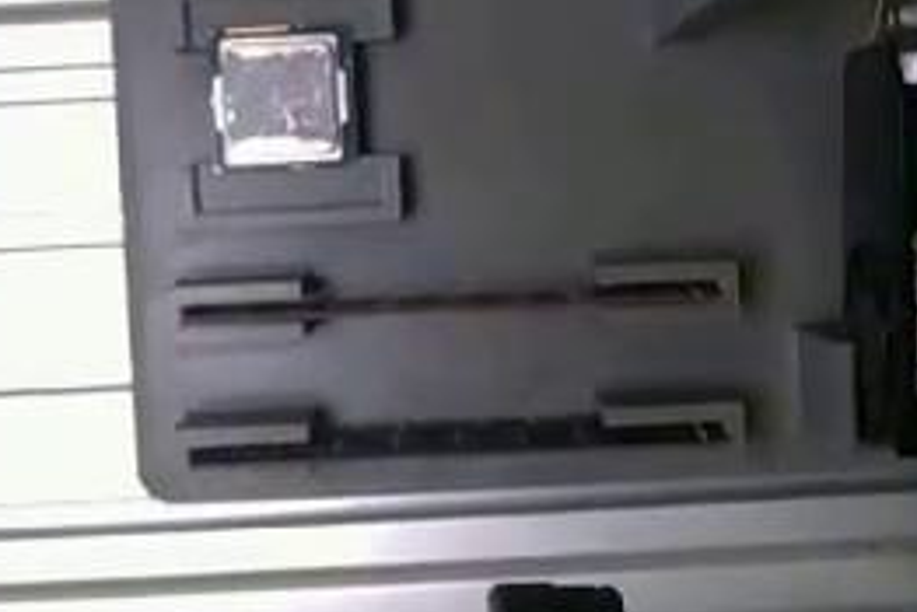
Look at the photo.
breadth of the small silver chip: 0.033 m
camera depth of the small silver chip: 0.350 m
